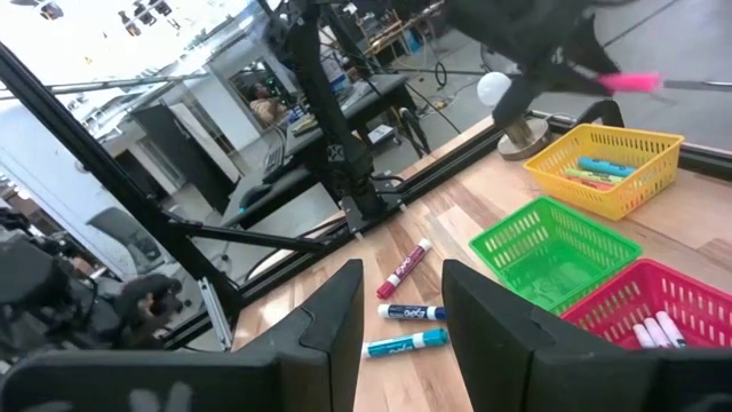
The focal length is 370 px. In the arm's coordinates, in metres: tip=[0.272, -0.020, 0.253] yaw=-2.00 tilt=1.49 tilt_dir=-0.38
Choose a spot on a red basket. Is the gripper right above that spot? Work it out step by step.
Red basket: pixel (649, 287)
Spot straight below the gripper: below the picture
Gap right in the picture ≈ 0.138 m
Gap up in the picture ≈ 0.161 m
Picture right, in the arm's axes = (cos(yaw), sin(yaw)) = (cos(-2.00), sin(-2.00)) = (-0.416, -0.909)
Picture up, in the arm's axes = (-sin(yaw), cos(yaw)) = (0.909, -0.416)
Move = gap right × picture right + gap up × picture up = 0.138 × (-0.416, -0.909) + 0.161 × (0.909, -0.416) = (0.089, -0.192) m
Goal = tip + move = (0.272, -0.020) + (0.089, -0.192) = (0.361, -0.212) m
Distance to move = √(0.089² + (-0.192)²) = 0.212 m
Lined up (within 0.02 m)? 0.212 ≥ 0.02, so no
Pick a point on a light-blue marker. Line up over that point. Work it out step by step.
Light-blue marker: pixel (432, 338)
Spot straight below the gripper: below the picture
Gap right in the picture ≈ -0.064 m
Gap up in the picture ≈ 0.226 m
Picture right, in the arm's axes = (cos(yaw), sin(yaw)) = (cos(-2.00), sin(-2.00)) = (-0.416, -0.909)
Picture up, in the arm's axes = (-sin(yaw), cos(yaw)) = (0.909, -0.416)
Move = gap right × picture right + gap up × picture up = -0.064 × (-0.416, -0.909) + 0.226 × (0.909, -0.416) = (0.232, -0.036) m
Goal = tip + move = (0.272, -0.020) + (0.232, -0.036) = (0.504, -0.056) m
Distance to move = √(0.232² + (-0.036)²) = 0.235 m
Lined up to begin with (within 0.02 m)? 0.235 ≥ 0.02, so no
